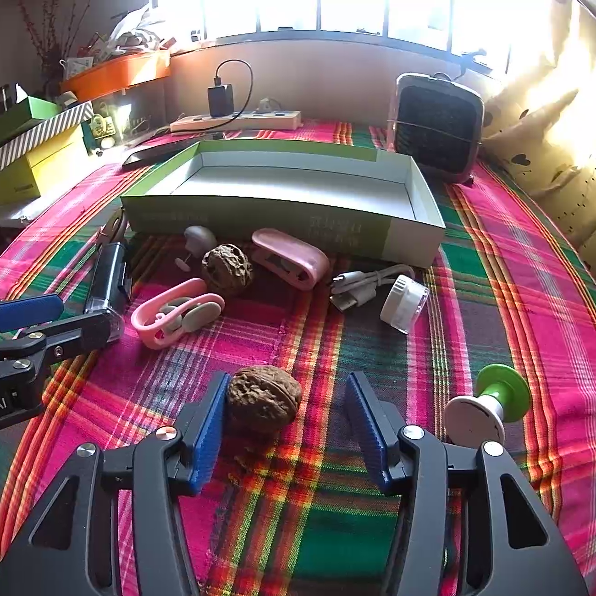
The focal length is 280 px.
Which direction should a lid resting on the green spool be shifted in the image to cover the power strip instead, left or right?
Left
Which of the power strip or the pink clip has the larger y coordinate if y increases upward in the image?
The power strip
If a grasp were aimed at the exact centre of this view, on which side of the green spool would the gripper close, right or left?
Left
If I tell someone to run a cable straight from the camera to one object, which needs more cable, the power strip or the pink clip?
The power strip
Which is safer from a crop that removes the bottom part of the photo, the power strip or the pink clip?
The power strip
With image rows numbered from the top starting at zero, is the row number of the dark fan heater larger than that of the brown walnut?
No
